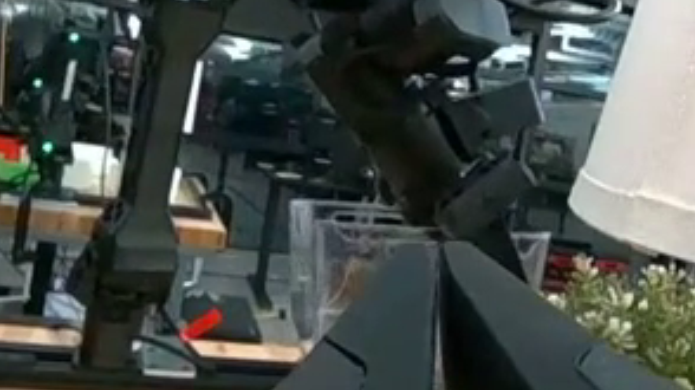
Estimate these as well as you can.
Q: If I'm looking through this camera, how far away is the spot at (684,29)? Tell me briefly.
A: About 258 millimeters.
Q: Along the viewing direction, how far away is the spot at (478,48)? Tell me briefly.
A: The depth is 416 millimeters.
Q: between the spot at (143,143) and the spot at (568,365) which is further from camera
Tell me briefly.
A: The spot at (143,143), by depth.
